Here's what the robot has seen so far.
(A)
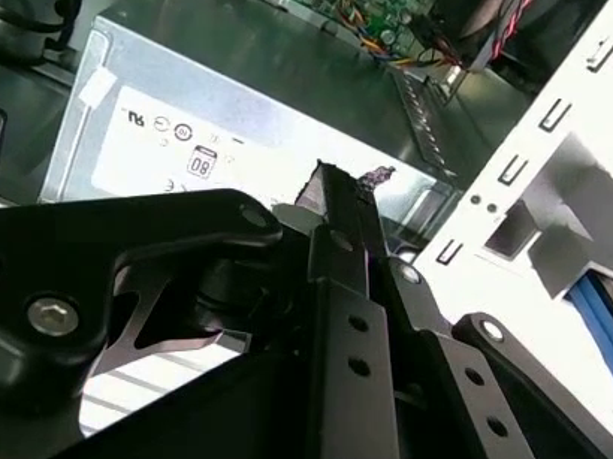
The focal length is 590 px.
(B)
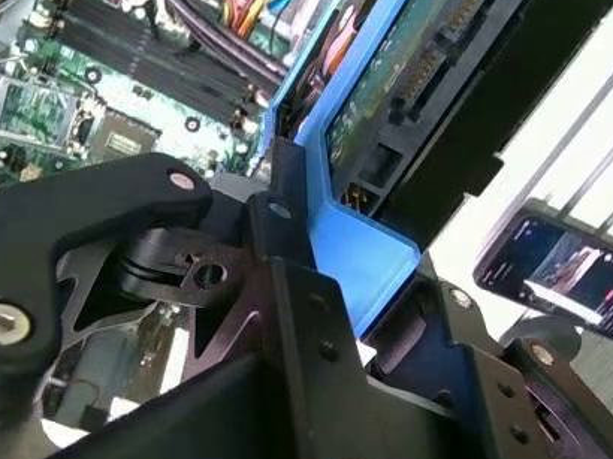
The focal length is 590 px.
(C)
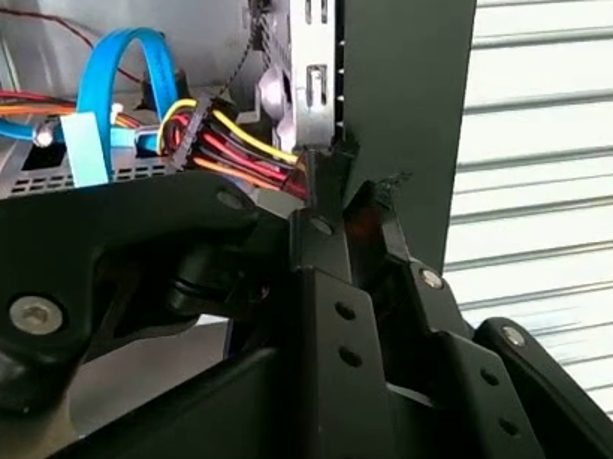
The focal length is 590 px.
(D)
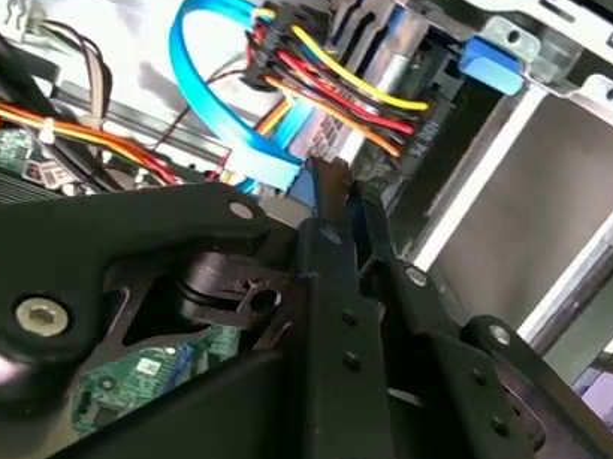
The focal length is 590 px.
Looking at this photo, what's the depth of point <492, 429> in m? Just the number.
0.082

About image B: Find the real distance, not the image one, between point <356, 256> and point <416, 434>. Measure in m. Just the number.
0.048

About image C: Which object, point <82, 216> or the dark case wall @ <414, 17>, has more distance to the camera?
dark case wall @ <414, 17>

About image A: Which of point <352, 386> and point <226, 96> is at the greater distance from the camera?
point <226, 96>

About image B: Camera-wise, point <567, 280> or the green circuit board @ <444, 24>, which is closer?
green circuit board @ <444, 24>

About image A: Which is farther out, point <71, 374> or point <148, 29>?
point <148, 29>

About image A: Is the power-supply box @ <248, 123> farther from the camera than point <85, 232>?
Yes

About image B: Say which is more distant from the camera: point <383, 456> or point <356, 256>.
point <356, 256>

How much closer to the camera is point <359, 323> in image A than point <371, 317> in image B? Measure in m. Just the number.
0.037

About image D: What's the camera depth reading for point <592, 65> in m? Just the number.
0.165

